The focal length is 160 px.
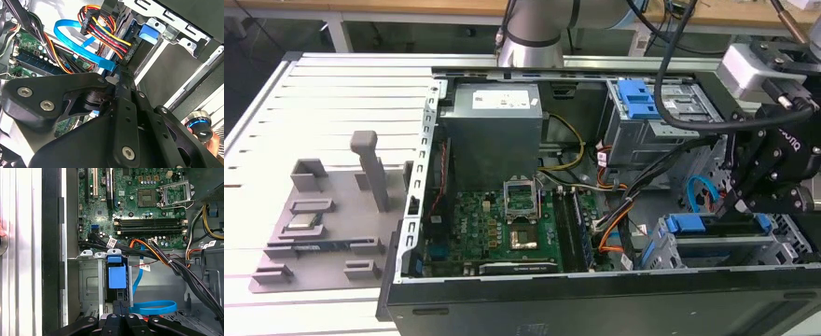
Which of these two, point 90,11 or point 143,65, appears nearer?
point 90,11

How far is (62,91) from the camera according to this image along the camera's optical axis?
83mm

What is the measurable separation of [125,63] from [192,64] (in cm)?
7.1

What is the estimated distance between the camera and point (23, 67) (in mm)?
319

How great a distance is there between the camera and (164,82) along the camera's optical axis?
231 millimetres

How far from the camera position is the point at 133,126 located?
0.080 m

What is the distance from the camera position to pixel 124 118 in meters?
0.083

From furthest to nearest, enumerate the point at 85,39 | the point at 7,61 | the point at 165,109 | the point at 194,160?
the point at 7,61 > the point at 85,39 > the point at 165,109 > the point at 194,160

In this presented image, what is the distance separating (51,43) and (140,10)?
0.545ft

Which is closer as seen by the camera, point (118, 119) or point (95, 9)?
point (118, 119)

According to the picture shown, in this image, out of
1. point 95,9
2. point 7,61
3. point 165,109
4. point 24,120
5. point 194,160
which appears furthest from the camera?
point 7,61

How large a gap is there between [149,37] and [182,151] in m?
0.092

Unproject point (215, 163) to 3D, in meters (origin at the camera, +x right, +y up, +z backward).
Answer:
(0.057, -0.044, -0.086)

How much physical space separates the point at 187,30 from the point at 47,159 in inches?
5.11

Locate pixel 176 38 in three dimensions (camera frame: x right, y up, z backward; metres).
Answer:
(0.059, 0.041, -0.144)

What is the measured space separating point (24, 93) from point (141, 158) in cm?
6.1

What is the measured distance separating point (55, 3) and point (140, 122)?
26.1 centimetres

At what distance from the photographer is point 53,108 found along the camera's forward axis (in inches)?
2.78

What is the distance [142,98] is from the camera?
0.120m

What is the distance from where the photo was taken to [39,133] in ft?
0.224

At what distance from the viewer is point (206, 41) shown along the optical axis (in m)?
0.133

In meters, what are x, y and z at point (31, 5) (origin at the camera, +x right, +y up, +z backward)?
(-0.141, 0.136, -0.274)

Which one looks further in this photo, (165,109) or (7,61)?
(7,61)
